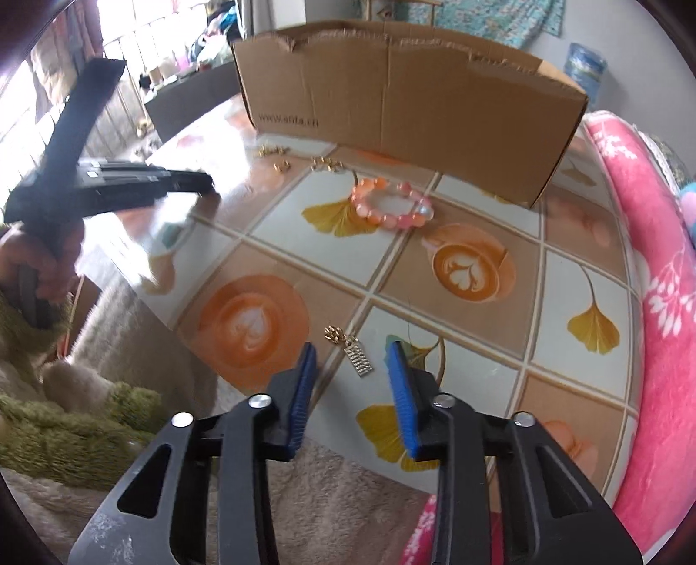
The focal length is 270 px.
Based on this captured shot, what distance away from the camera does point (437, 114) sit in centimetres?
16.4

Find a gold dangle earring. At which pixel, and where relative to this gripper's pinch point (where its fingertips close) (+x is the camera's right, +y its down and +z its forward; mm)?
[359, 359], offset (1, 0, 2)

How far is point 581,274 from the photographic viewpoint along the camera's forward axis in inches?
6.01

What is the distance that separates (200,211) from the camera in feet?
0.620

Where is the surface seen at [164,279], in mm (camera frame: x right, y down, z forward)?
(-137, -5, 157)

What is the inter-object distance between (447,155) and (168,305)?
235 millimetres

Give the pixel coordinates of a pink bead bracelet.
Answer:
(392, 204)

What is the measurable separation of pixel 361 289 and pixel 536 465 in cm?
12.3

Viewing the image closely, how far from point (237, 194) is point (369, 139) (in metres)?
0.122

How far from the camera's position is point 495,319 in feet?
0.459

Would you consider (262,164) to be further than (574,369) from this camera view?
Yes

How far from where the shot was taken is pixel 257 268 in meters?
0.160

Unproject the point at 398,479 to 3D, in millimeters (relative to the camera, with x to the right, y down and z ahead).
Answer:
(20, 91, 102)

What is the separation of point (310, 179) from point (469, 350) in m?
0.169

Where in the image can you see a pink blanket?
(653,304)

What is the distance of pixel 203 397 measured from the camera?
120 millimetres

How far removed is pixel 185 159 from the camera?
0.237 meters

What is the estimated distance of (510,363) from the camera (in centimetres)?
12.7

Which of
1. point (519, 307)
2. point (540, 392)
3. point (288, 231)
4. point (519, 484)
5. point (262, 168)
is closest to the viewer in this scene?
point (519, 484)

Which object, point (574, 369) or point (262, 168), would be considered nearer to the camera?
point (574, 369)
